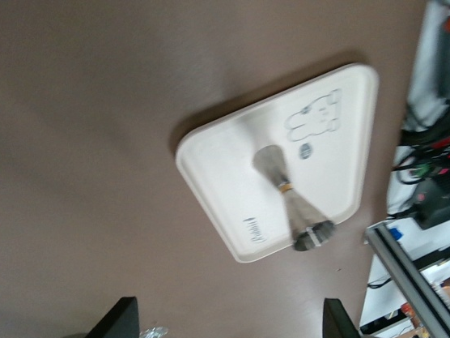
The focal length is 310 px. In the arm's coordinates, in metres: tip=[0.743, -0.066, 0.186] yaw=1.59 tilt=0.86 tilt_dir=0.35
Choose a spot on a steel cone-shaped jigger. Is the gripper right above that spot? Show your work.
Steel cone-shaped jigger: at (311, 227)
Where the gripper would land: (161, 114)
Gap right in the picture ~ 0.101 m
Gap up in the picture ~ -0.076 m
Picture right, in the arm's axes = (cos(yaw), sin(yaw)) = (cos(1.59), sin(1.59)) = (-0.019, 1.000)
Picture up, in the arm's axes = (-sin(yaw), cos(yaw)) = (-1.000, -0.019)
Move = gap right * picture right + gap up * picture up = 0.101 * (-0.019, 1.000) + (-0.076) * (-1.000, -0.019) = (0.074, 0.102) m
New position = tip + move = (0.743, -0.066) + (0.074, 0.102) = (0.817, 0.036) m
Distance to move = sqrt(0.074**2 + 0.102**2) = 0.126 m
Lined up (within 0.02 m)? 0.126 >= 0.02, so no
